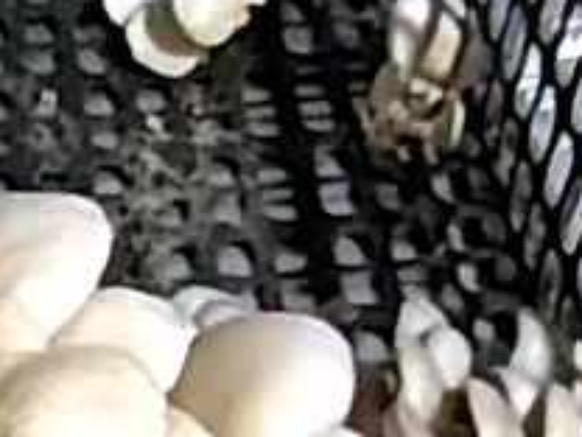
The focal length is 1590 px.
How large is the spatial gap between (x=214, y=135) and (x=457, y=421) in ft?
0.773

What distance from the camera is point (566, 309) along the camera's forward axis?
0.607 meters

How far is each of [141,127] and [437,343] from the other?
20.7cm

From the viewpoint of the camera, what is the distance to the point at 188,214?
661mm

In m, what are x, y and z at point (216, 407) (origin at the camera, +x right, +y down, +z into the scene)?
(-0.012, 0.030, 0.253)

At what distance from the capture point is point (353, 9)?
0.745 meters

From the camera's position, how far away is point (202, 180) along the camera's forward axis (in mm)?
673

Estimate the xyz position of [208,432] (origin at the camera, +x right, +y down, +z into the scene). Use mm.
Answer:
(-13, 33, 251)

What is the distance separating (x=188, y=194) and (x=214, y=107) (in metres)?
0.052

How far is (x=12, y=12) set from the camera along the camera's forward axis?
28.66 inches

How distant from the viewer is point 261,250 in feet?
2.145

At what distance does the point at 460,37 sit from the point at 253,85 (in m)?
0.094

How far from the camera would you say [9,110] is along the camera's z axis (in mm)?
691

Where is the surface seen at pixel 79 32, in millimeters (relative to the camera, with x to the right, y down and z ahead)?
(-96, -85, 722)

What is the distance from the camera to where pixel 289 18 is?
0.739m

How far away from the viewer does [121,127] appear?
2.254ft

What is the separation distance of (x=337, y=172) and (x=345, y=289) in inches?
2.39
